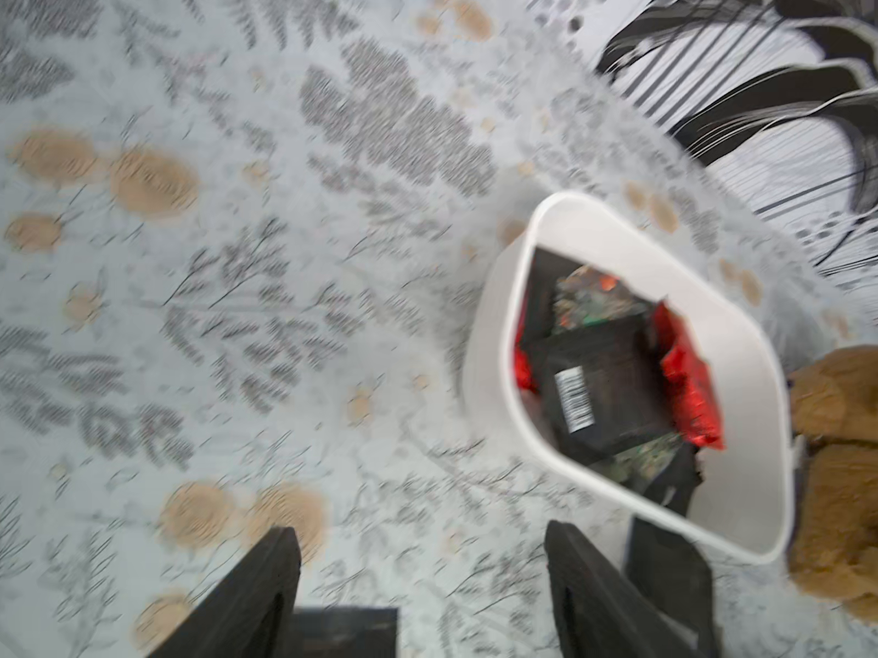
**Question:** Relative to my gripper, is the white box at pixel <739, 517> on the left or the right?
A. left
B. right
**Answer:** B

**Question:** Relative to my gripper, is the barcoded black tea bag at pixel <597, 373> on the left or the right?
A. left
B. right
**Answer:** B

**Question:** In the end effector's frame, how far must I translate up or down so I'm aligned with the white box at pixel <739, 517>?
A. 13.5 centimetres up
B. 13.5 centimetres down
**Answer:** B

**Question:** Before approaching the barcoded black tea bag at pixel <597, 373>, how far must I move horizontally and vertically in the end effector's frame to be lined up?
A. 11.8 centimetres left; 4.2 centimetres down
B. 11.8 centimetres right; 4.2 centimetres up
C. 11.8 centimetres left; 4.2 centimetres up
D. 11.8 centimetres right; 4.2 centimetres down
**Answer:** D

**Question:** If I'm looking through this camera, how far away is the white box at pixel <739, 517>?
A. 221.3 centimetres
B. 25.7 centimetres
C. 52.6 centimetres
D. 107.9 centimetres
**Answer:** B

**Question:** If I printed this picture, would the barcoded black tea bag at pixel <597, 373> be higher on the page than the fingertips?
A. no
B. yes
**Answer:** B

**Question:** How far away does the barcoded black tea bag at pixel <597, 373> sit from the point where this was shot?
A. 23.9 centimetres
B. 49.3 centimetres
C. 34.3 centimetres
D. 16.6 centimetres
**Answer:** A

